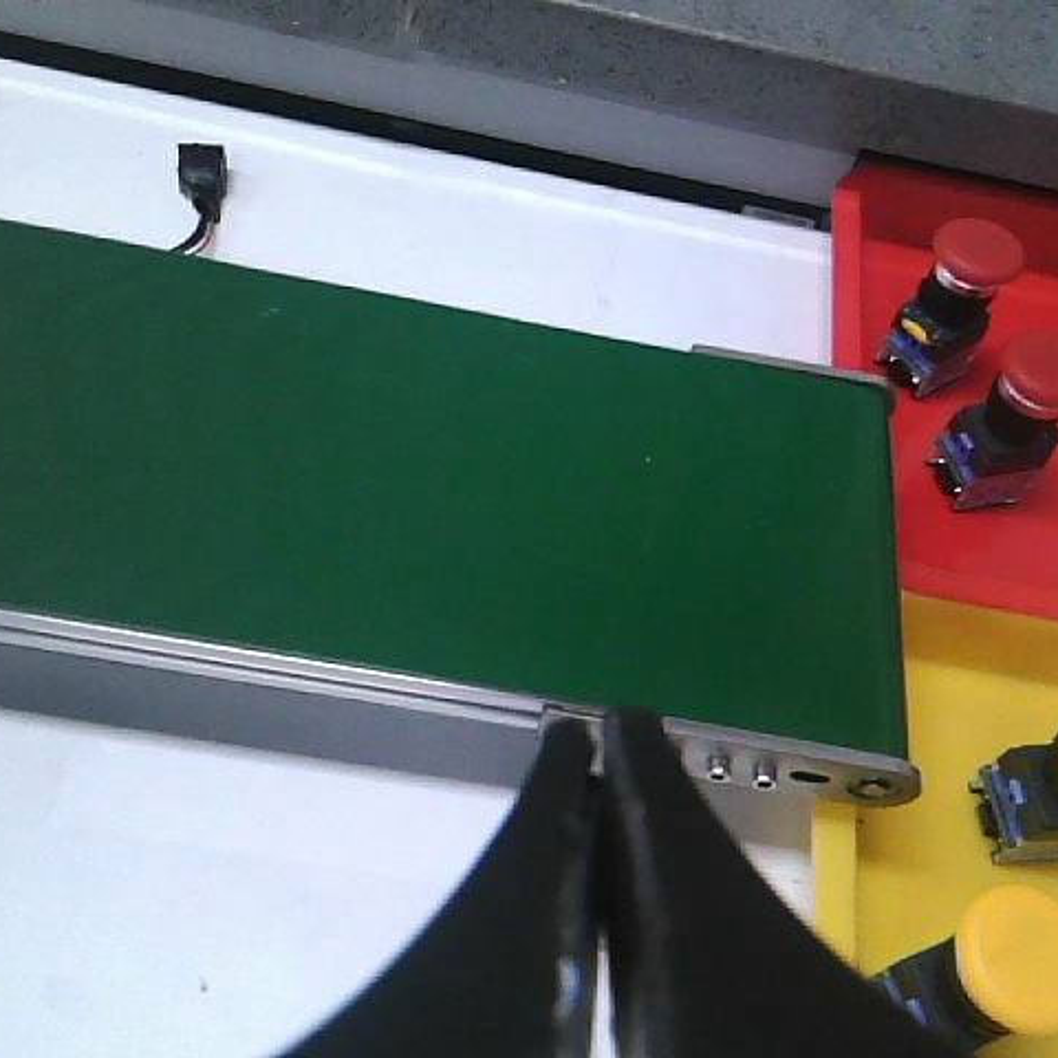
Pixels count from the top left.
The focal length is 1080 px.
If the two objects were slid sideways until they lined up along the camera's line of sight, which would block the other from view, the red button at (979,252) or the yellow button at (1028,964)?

the yellow button

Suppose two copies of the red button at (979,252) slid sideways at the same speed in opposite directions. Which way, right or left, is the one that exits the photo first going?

right

